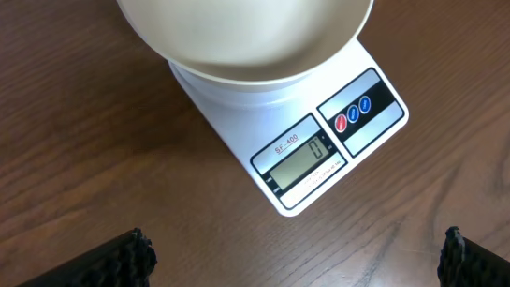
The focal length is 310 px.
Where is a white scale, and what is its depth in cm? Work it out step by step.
Position in the image: (299, 131)
Edge pixels: (226, 145), (358, 43)
Size in the image = sqrt((358 - 226)^2 + (145 - 43)^2) = 167 px
True size ≈ 15.1 cm
Depth = focal length * true size / size in the image = 310 * 15.1 / 167 = 28.0 cm
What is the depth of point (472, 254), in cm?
8.3
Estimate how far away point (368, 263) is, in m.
0.270
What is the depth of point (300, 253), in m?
0.264
